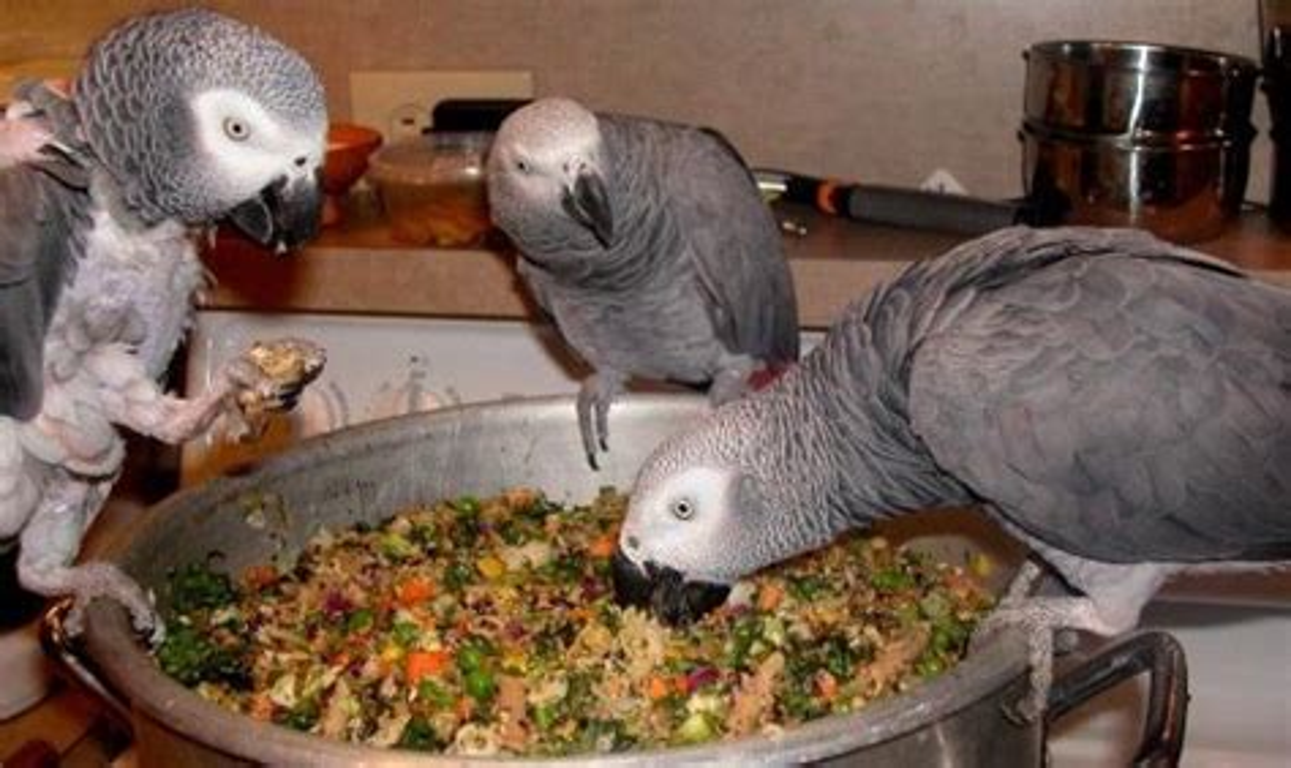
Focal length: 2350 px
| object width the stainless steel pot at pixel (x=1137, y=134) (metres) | 0.17 |
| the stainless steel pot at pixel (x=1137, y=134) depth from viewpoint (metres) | 1.74 |
